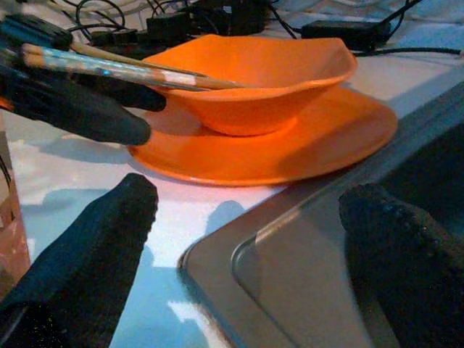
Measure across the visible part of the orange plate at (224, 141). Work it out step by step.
Real size ≈ 20.7 cm
Endpoints: (129, 149), (395, 129)
Size in the image = sqrt((395 - 129)^2 + (149 - 129)^2) = 267 px
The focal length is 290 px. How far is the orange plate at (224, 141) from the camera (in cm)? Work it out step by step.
Distance = focal length * real size / size in the image = 290 * 20.7 / 267 = 22.5 cm
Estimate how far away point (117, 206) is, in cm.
7.6
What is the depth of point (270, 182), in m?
0.19
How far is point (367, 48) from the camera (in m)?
0.45
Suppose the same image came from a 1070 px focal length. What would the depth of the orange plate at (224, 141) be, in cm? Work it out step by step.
Distance = focal length * real size / size in the image = 1070 * 20.7 / 267 = 83.0 cm
